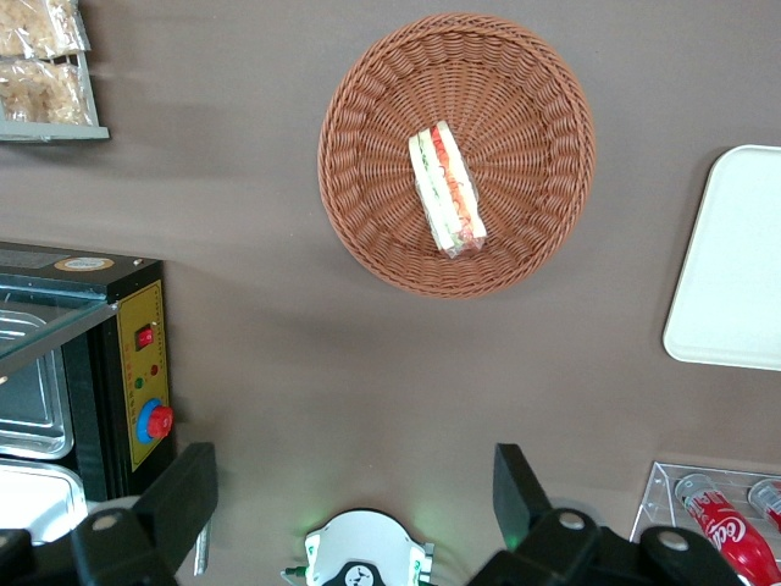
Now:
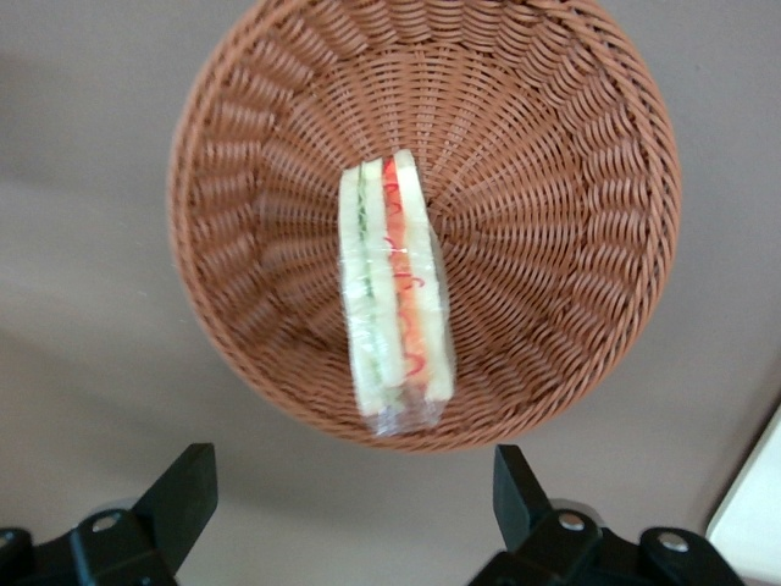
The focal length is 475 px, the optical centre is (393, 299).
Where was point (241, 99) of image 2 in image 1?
[351, 107]
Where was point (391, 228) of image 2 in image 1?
[441, 161]
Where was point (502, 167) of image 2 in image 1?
[496, 123]
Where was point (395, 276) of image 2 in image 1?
[448, 183]
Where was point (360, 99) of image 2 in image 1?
[413, 98]
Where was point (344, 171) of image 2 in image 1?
[409, 138]
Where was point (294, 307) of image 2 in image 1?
[386, 225]
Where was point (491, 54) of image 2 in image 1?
[481, 62]
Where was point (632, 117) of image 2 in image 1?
[559, 84]
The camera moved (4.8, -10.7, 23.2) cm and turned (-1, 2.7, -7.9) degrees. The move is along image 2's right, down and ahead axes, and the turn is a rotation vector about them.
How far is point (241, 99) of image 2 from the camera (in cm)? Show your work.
In image 1: (351, 107)
Lens distortion: small
Without the rotation = (351, 107) rotated by (1, -2.7, 7.9) degrees = (356, 91)
Parallax in x = 356 - 241 = 115 px
Pixels from centre = 356 - 393 = -37 px
Depth = (focal length × move right - pixels from centre × move ahead) / parallax = (475 × 4.8 - (-37) × 23.2) / 115 = (2280 - (-858.4)) / 115 = 3138.4 / 115 = 27.3 cm
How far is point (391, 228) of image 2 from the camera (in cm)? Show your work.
In image 1: (441, 161)
Lens distortion: small
Without the rotation = (441, 161) rotated by (1, -2.7, 7.9) degrees = (438, 159)
Parallax in y = 159 - 228 = -69 px
Pixels from centre = 159 - 299 = -140 px
Depth = (focal length × move down - pixels from centre × move ahead) / parallax = (475 × (-10.7) - (-140) × 23.2) / (-69) = (-5082.5 - (-3248)) / (-69) = -1834.5 / (-69) = 26.6 cm
